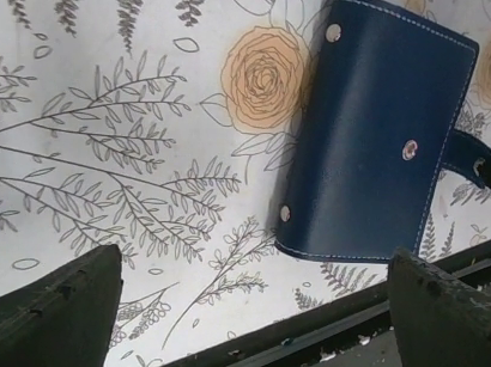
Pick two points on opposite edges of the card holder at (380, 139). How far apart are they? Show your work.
Actual size: about 10.3 cm
Opposite edges: (365, 261), (427, 19)
Size in pixels = sqrt((427 - 365)^2 + (261 - 19)^2) = 250 px
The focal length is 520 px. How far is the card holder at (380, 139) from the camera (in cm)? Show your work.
Depth = focal length * actual size / size in pixels = 520 * 10.3 / 250 = 21.4 cm
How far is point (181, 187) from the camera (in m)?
0.190
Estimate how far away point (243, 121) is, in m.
0.195
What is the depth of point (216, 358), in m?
0.230
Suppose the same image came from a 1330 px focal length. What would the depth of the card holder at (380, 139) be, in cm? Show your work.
Depth = focal length * actual size / size in pixels = 1330 * 10.3 / 250 = 54.8 cm
